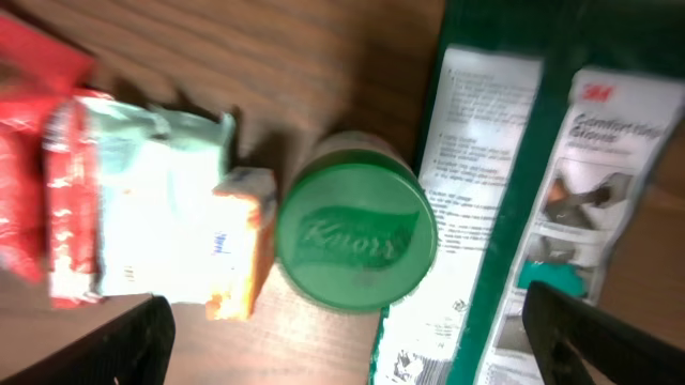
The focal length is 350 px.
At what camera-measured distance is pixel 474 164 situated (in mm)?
196

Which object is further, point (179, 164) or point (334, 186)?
point (179, 164)

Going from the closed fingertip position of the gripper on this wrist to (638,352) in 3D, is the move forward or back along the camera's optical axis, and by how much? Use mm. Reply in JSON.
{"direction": "back", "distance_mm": 35}

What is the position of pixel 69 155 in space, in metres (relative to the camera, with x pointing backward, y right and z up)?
(-0.205, -0.161, 0.021)

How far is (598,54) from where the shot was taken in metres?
0.178

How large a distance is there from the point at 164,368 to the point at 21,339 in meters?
0.273

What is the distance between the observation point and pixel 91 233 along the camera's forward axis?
0.224 meters

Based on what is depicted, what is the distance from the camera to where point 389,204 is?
5.18 inches

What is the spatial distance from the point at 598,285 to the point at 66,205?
340 mm

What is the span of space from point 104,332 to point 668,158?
27.9cm

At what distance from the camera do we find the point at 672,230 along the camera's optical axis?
8.47 inches

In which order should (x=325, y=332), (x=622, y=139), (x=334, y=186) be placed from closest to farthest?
(x=334, y=186) → (x=622, y=139) → (x=325, y=332)

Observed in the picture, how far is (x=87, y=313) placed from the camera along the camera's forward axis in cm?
25.6

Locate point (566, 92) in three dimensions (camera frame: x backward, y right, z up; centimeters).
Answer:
(-18.2, 12.0, 5.2)

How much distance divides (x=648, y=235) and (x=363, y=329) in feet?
0.636

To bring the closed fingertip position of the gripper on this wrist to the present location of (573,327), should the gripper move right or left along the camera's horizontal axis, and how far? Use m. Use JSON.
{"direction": "right", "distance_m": 0.051}

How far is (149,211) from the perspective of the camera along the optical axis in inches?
7.76

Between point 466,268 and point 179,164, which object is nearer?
point 179,164

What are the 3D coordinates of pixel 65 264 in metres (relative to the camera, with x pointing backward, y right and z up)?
(-0.229, -0.182, -0.049)

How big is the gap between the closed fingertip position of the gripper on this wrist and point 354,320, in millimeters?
162

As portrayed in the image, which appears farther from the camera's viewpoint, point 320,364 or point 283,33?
point 320,364

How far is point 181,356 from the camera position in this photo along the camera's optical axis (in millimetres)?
264

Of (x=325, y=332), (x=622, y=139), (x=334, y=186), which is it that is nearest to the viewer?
(x=334, y=186)

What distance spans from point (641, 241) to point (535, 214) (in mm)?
81

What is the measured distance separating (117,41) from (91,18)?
0.017 m

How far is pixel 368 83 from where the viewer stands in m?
0.197

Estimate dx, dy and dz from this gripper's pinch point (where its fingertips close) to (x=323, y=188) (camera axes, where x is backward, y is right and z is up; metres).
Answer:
(-0.036, -0.006, 0.036)
